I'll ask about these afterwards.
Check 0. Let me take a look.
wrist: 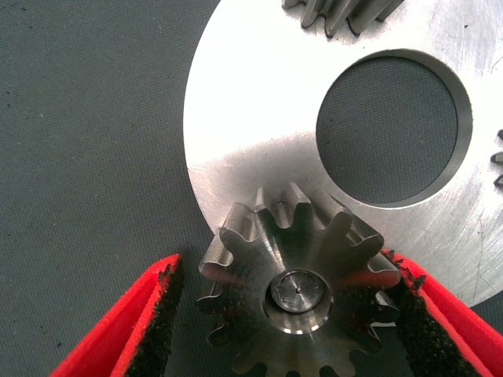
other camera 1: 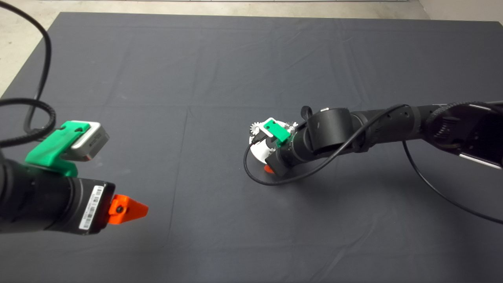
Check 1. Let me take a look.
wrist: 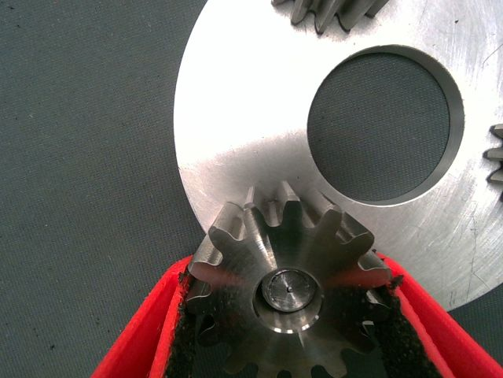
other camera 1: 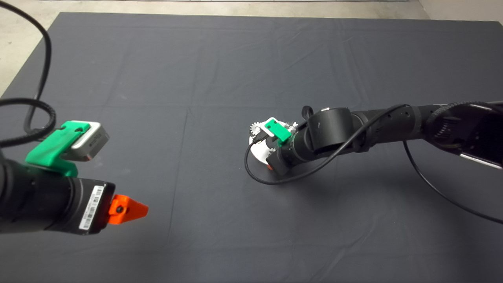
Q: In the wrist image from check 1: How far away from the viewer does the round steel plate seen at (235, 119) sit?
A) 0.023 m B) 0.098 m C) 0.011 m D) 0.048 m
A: B
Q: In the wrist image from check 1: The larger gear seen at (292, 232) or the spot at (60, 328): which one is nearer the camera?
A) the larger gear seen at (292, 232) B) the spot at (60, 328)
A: A
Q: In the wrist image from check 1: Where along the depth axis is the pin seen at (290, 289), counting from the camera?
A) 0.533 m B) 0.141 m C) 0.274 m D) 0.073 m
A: D
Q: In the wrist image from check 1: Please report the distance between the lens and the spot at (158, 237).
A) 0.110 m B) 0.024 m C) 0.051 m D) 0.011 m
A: A
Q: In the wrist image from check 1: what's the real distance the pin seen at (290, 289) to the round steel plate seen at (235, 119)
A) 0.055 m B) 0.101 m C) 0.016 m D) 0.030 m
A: A
